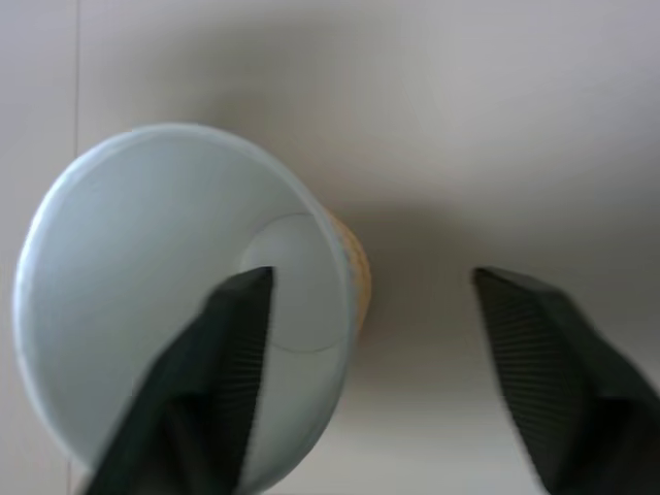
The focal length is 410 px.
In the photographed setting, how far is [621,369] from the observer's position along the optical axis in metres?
0.063

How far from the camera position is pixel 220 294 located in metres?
0.077

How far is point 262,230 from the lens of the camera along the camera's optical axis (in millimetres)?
155

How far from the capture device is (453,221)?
5.40 inches

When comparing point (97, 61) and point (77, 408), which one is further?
point (97, 61)

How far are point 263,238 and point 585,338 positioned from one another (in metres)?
0.114

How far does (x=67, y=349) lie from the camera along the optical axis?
10.0 cm

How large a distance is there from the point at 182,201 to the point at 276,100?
6.5cm

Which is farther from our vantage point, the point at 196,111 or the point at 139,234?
the point at 196,111

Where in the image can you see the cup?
(180, 299)

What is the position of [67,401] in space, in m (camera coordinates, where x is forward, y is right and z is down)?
(0.098, -0.064, 0.037)

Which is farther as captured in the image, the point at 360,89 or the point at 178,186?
the point at 360,89

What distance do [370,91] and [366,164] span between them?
27mm

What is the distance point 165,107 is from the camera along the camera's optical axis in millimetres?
174

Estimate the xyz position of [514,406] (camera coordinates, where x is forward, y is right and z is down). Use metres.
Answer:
(0.081, 0.037, 0.032)

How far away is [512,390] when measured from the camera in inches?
3.23

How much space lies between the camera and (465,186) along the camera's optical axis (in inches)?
5.41

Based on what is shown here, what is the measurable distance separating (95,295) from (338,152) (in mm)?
92
